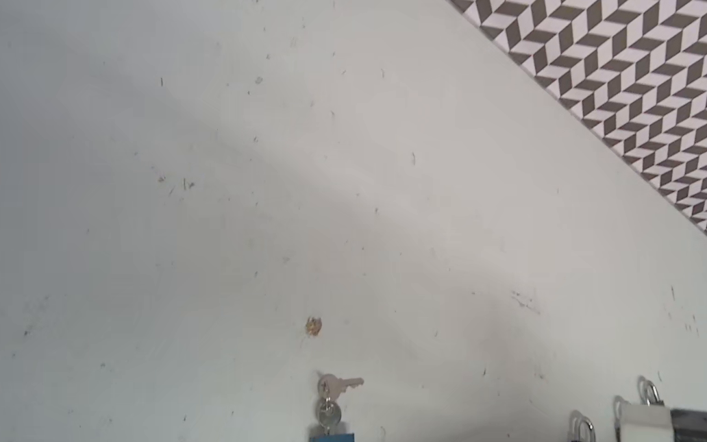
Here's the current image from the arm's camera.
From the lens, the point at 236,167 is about 304 millimeters away.
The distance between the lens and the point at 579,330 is 427 millimeters.
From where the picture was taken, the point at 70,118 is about 266 millimeters away.
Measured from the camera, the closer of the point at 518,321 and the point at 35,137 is the point at 35,137.
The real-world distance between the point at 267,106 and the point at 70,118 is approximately 113 millimeters.
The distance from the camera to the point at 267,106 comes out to 334 millimeters.
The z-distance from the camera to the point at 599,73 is 544 millimeters.
